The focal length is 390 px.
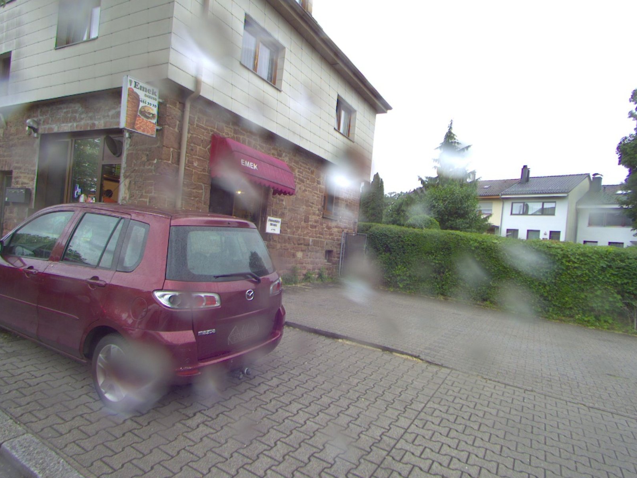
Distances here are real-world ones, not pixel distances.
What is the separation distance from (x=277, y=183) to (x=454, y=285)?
6398mm

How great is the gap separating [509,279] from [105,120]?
1105 cm

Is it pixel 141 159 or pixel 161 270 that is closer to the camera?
pixel 161 270

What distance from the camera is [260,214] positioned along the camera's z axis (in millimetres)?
10561

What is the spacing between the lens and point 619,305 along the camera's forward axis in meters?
9.99

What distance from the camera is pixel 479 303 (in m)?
11.6

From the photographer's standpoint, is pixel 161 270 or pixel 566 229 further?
pixel 566 229

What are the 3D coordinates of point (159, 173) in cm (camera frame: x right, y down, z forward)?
(-305, -121, 759)

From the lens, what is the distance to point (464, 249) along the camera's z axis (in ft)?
39.1

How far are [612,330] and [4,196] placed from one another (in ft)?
54.1

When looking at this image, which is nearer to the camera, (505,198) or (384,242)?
(384,242)

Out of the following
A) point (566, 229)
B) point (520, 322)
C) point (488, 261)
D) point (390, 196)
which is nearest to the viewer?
point (520, 322)

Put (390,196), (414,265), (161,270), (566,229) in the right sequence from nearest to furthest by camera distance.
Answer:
(161,270), (414,265), (566,229), (390,196)

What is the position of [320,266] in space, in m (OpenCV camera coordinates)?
(0.06, 0.87, 12.96)

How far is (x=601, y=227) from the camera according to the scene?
37.0 metres

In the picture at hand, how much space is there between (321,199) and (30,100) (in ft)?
26.2

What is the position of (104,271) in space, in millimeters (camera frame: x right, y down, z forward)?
(-1727, 253, 3191)

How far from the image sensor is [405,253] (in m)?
12.9

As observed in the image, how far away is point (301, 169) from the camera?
38.6ft

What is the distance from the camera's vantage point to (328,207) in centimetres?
1395

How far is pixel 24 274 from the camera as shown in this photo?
3.48m

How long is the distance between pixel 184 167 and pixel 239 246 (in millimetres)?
4797

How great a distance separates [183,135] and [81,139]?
320 cm
